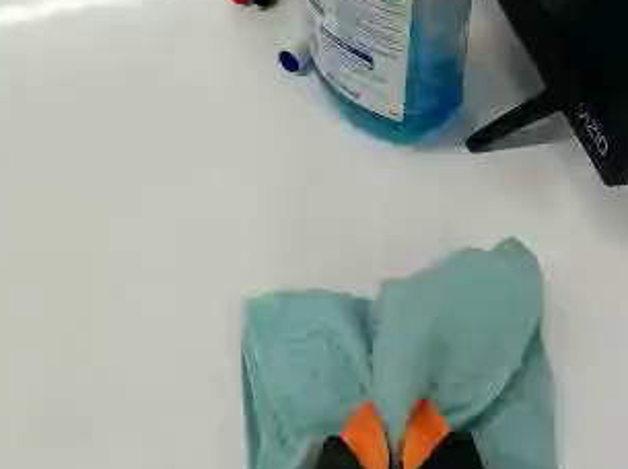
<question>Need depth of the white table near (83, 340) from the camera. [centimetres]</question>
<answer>Somewhere near 26.6 cm.</answer>
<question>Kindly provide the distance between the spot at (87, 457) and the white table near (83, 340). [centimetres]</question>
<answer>6.2 cm</answer>
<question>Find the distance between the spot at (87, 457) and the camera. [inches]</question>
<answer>Estimated at 8.9 in.</answer>
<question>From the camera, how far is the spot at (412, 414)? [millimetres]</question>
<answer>I'd say 148 mm.</answer>
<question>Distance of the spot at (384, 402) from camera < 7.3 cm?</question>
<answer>No.</answer>
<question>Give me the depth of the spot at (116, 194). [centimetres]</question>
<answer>Roughly 32.5 cm from the viewpoint.</answer>
